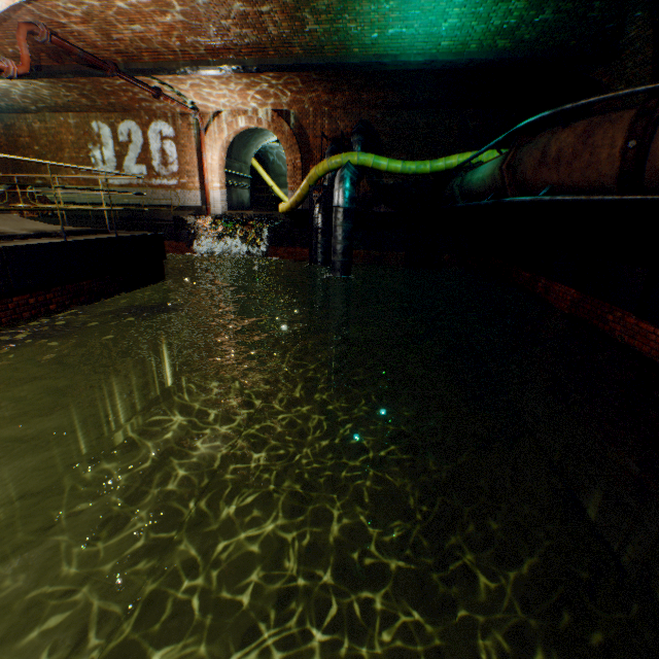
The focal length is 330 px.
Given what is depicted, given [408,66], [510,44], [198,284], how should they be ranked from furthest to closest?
[198,284]
[408,66]
[510,44]

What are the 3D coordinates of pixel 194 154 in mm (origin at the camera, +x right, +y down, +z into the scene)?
(-5991, -7722, 14578)

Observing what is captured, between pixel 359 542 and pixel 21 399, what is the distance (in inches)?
257

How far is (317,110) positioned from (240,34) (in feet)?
19.0

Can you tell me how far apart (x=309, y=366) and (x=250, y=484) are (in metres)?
5.82

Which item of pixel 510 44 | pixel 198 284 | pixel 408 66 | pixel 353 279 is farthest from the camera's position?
pixel 198 284

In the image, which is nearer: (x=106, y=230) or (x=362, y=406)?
(x=106, y=230)

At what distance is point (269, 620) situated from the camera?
5145mm

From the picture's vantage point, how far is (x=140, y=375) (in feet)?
27.4

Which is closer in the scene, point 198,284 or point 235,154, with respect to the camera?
point 198,284

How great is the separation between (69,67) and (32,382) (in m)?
9.71

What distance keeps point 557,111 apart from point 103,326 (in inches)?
345

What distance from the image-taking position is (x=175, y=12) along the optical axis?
739cm

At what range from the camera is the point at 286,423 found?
9836 mm

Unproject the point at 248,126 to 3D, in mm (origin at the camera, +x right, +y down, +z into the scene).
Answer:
(-3471, -8732, 14148)

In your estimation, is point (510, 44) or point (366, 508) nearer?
point (366, 508)

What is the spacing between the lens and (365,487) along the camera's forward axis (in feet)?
24.5

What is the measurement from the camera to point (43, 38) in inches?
290

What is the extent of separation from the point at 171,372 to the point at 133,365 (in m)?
1.61

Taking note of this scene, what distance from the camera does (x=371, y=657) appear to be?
475 cm

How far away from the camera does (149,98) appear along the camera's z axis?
43.1 feet

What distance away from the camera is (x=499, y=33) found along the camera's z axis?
24.4 ft

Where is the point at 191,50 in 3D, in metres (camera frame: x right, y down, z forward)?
(-3.64, -7.32, 8.66)
